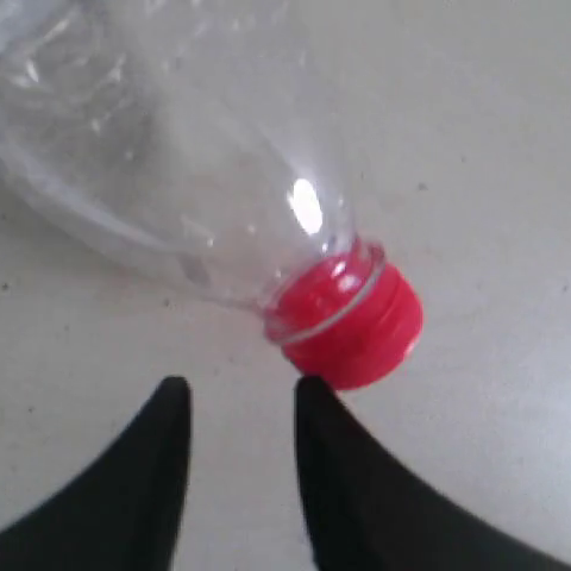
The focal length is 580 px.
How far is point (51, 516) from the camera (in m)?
0.073
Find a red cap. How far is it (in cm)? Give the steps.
Pixel: (353, 308)
Endpoints: (294, 364), (404, 278)
Apparent span = √((404 − 294)² + (364 − 278)²) = 140 px
Real span ≈ 3.0 cm
Distance from the camera = focal length × real span ÷ apparent span = 580 × 3.0 ÷ 140 = 12.4 cm
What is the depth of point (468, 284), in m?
0.183
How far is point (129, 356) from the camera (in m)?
0.145
